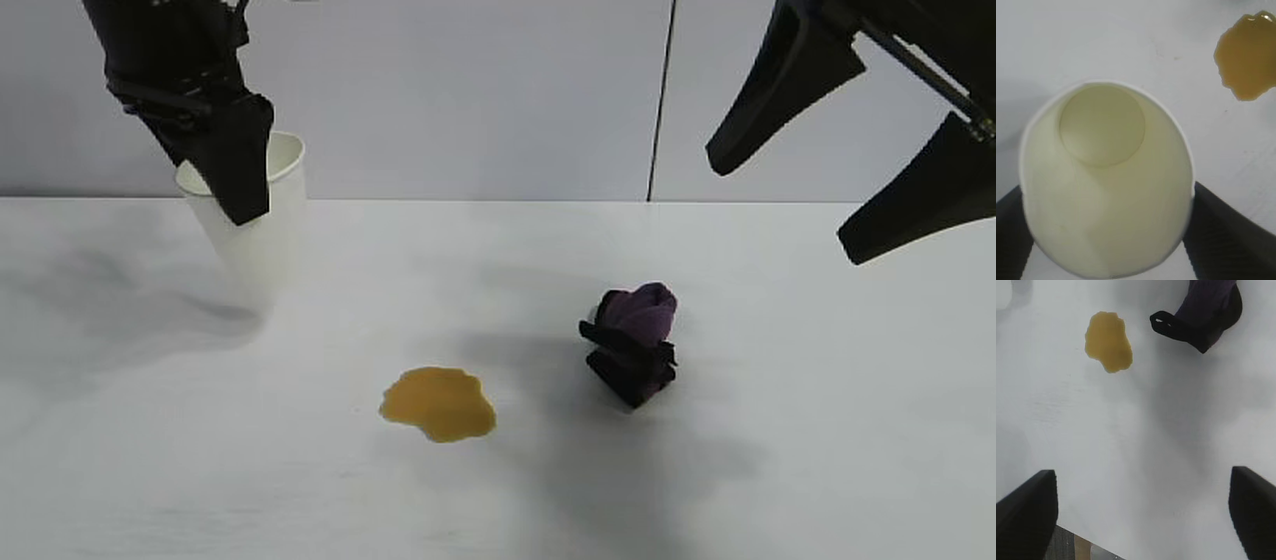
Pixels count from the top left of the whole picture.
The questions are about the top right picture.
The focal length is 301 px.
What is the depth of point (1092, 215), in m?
0.146
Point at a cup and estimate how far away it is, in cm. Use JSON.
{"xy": [1105, 187], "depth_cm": 16.9}
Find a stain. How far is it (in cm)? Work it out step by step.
Location: (1257, 55)
Endpoints: (1253, 15), (1253, 99)
Size in the image = 99 - 15 = 84 px
Physical size ≈ 6.9 cm
Depth = focal length · physical size / size in the image = 301 · 6.9 / 84 = 24.7 cm
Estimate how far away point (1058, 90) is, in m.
0.263
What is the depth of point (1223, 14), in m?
0.250
